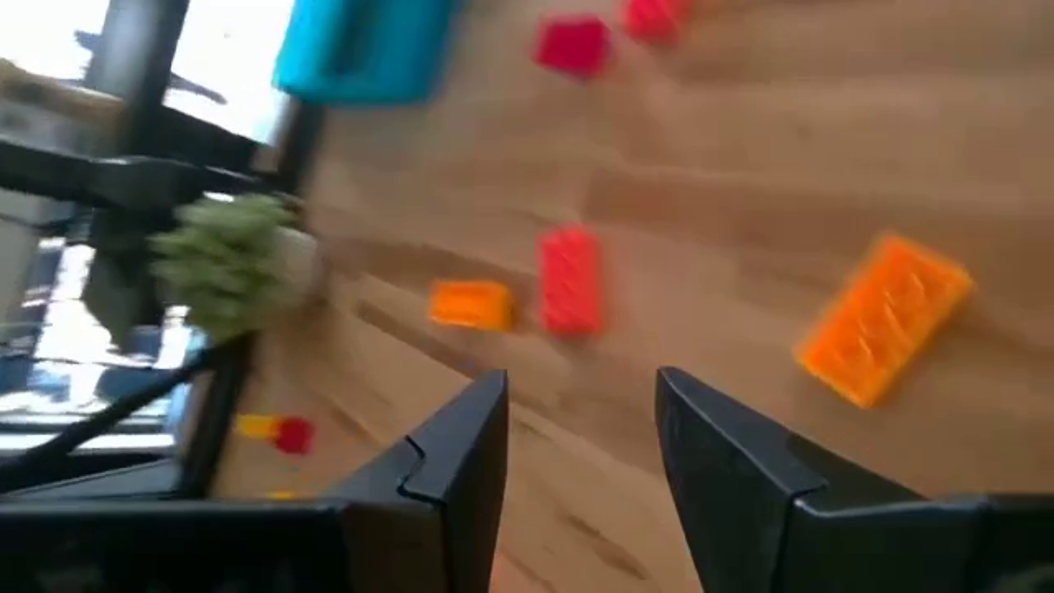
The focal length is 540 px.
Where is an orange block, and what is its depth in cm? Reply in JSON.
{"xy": [906, 290], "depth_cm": 21.8}
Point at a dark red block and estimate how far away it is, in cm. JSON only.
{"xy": [293, 427], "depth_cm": 54.9}
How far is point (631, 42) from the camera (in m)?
0.366
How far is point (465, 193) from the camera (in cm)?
45.2
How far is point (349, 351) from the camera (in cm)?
52.4
